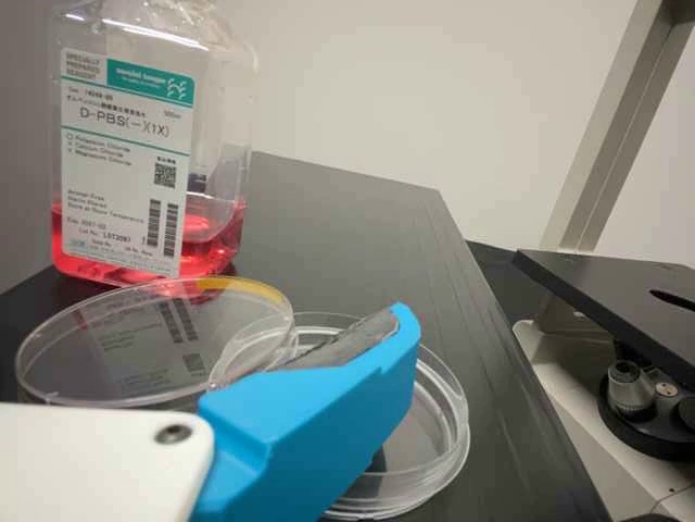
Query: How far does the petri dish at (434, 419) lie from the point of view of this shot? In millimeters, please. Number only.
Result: 167
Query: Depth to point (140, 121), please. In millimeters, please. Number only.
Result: 183
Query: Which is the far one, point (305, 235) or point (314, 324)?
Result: point (305, 235)
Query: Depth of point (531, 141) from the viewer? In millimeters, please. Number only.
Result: 714
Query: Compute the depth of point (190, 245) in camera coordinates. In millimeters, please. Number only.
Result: 203
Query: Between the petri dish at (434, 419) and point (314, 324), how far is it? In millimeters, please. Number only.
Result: 62
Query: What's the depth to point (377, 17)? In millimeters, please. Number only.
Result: 695
